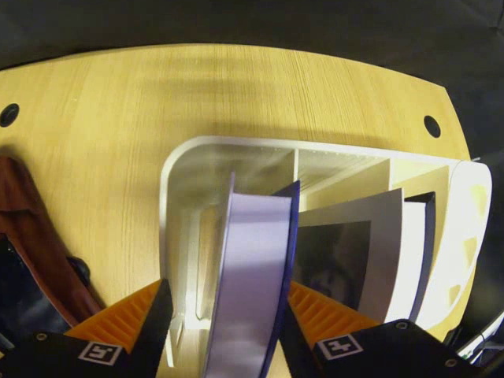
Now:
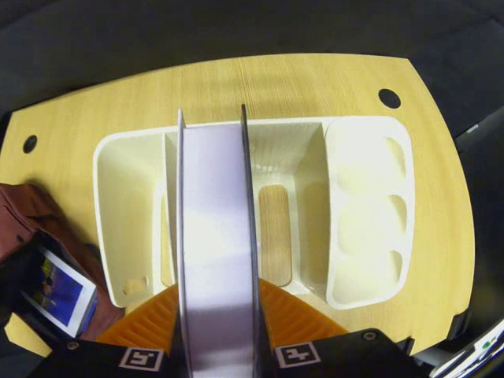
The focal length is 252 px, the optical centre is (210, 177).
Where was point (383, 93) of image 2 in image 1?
[427, 120]
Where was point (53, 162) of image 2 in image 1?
[37, 142]
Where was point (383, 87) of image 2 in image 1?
[427, 114]
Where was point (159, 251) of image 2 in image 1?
[187, 285]
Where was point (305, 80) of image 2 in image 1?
[362, 93]
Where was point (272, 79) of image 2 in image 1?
[331, 85]
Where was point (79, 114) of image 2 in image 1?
[82, 84]
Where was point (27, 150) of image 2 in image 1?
[4, 122]
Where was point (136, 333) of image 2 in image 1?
on the gripper
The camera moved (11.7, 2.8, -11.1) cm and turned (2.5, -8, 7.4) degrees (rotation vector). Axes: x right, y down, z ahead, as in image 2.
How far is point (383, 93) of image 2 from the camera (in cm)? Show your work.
Match in image 1: (427, 120)
Lens distortion: too large to triangulate
Depth ≈ 43.4 cm
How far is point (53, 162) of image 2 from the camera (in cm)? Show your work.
Match in image 1: (37, 142)
Lens distortion: too large to triangulate
Depth ≈ 49.8 cm
